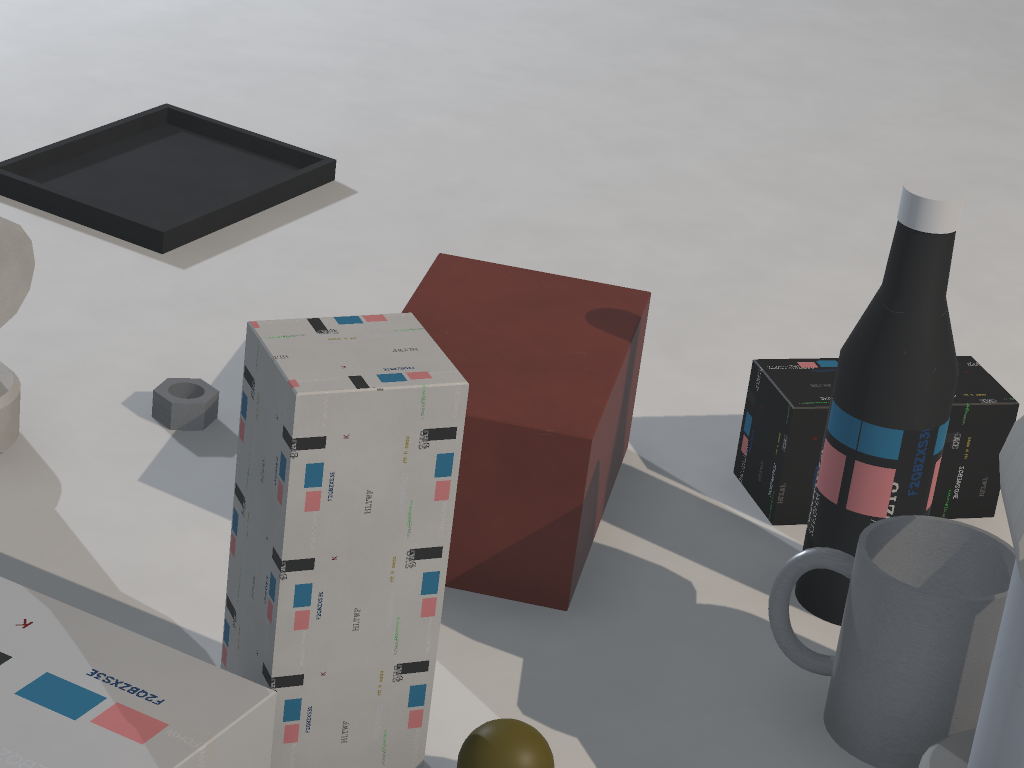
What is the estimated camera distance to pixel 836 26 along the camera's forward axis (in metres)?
2.26

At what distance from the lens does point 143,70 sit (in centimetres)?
193.1

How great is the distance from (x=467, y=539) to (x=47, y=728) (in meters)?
0.31

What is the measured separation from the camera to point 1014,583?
1.05m

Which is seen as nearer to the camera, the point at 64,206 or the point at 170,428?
the point at 170,428

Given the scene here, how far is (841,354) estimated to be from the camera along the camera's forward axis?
1.24 metres

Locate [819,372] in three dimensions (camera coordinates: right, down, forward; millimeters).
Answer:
(171, -6, 1382)

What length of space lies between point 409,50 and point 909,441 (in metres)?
0.92

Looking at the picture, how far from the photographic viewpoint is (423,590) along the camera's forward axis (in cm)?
105.4

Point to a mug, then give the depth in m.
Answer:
(904,633), 1.130 m

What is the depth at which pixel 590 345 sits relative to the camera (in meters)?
1.31

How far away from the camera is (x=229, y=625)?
1.10 metres

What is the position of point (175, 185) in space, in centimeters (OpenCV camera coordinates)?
(-23.2, -13.7, 171.3)

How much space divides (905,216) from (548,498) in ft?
0.73

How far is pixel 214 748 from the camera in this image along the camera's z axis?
1000 mm

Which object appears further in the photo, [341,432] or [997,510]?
[997,510]

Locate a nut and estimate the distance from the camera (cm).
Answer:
[185,404], 138.2 cm

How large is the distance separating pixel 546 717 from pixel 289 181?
64.5cm

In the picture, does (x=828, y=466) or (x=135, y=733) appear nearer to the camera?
(x=135, y=733)
